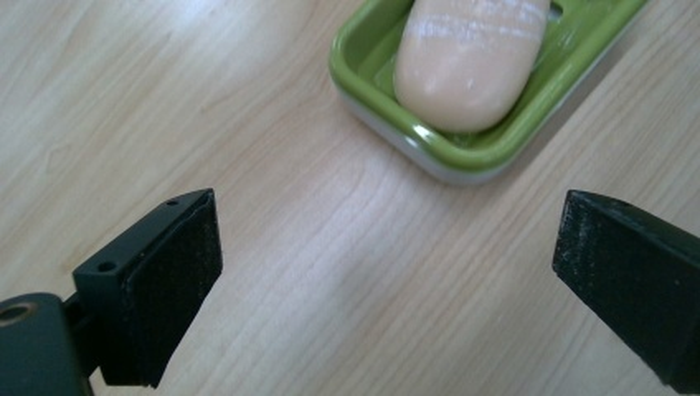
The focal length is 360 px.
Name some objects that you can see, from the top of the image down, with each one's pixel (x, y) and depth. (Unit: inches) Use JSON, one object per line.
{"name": "green soap dish", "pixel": [578, 32], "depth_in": 6.4}
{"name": "beige soap bar", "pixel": [463, 65], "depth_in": 5.7}

